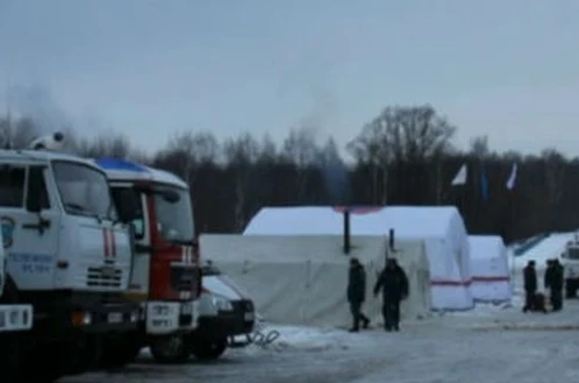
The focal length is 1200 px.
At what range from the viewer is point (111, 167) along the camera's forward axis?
17.1 m

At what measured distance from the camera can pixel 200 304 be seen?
1886cm

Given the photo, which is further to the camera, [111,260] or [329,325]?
[329,325]

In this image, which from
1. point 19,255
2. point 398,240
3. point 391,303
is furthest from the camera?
point 398,240

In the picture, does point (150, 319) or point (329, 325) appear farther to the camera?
point (329, 325)

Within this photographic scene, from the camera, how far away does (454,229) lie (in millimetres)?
36223

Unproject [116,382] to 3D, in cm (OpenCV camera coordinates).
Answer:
(-220, 243, 1534)

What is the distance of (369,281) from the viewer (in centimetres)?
2903

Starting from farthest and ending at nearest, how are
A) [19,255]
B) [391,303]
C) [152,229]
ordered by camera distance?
[391,303]
[152,229]
[19,255]

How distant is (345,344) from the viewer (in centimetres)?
2263

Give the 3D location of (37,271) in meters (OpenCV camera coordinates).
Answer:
(-2.81, 0.90, 13.52)

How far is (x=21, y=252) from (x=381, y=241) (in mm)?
16803

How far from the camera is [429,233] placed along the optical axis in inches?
1376

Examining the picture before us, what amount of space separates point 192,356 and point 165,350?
0.85 metres

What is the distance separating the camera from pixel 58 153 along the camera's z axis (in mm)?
14541

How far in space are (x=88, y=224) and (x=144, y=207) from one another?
264cm

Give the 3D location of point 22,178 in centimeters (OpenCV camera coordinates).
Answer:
(-305, -14, 1392)

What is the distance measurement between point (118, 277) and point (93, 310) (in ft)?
3.20

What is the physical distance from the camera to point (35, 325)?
13489 millimetres

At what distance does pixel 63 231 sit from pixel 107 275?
1.03 m

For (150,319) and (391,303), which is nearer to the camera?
(150,319)

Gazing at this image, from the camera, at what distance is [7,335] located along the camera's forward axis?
13.0 metres

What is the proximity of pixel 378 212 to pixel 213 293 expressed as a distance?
58.1 ft
